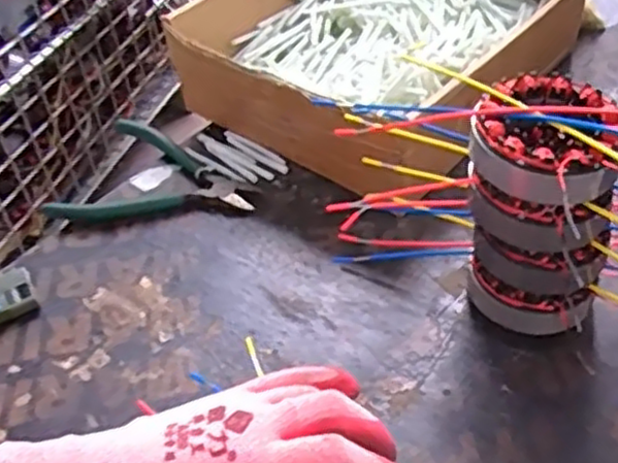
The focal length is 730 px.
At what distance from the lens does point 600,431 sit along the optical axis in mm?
420

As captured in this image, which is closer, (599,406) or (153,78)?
(599,406)

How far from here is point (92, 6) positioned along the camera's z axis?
47.49 inches

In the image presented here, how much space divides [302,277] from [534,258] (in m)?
0.171

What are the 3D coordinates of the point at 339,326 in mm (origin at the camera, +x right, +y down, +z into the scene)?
(22, 62, 492)

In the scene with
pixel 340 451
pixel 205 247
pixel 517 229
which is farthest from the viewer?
pixel 205 247

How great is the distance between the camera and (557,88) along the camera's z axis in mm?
413

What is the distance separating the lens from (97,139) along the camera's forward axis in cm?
131.4

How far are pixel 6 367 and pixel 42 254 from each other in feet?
0.303

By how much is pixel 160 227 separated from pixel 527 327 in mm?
277

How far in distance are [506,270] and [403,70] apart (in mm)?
199

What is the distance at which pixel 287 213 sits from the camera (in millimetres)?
570

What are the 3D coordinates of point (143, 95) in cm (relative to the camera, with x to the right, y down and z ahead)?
(-29.4, -25.1, 140.4)

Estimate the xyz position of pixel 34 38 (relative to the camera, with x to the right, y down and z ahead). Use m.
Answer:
(-0.384, -0.278, 1.121)

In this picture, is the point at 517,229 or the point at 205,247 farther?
the point at 205,247

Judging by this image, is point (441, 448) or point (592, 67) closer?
point (441, 448)

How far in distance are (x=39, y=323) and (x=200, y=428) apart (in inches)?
8.02

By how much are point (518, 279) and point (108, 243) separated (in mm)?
296

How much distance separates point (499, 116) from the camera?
1.267 ft

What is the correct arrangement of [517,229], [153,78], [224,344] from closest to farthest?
1. [517,229]
2. [224,344]
3. [153,78]

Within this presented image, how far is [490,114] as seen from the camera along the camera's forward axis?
15.28 inches

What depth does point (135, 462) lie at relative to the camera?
0.350m

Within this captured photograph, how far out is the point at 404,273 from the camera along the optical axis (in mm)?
522
